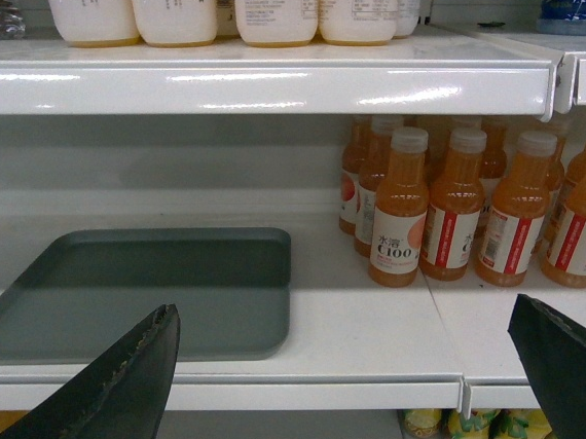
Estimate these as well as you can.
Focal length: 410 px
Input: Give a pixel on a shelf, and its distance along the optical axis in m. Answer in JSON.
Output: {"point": [370, 328], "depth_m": 0.455}
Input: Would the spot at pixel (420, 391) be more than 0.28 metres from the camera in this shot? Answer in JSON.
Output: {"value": true}
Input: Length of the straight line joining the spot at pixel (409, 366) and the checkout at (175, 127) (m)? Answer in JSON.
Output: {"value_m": null}
